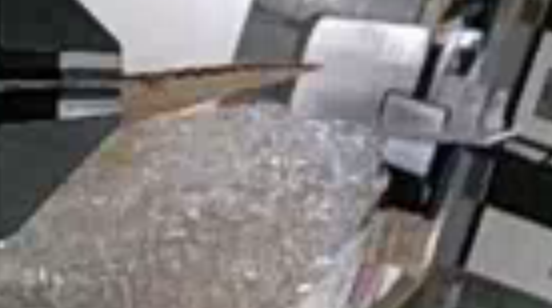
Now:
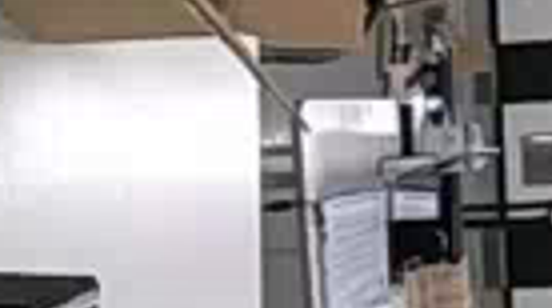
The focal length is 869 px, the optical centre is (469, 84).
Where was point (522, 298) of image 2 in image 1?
[491, 216]
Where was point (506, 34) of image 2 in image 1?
out of view
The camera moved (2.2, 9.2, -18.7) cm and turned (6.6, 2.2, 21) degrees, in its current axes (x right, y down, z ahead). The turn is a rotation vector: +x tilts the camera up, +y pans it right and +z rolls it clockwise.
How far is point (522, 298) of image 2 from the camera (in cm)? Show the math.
Same point in image 1: (491, 216)
Lens distortion: small
Without the rotation = (491, 216) rotated by (-6.6, -2.2, -21) degrees = (524, 307)
Shift in y = 307 − 298 = 9 px, too small to triangulate
Depth by eye ≈ 1011.5 cm
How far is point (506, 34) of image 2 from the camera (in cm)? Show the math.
Same point in image 1: out of view, so can't triangulate
Depth by eye ≈ 999.4 cm
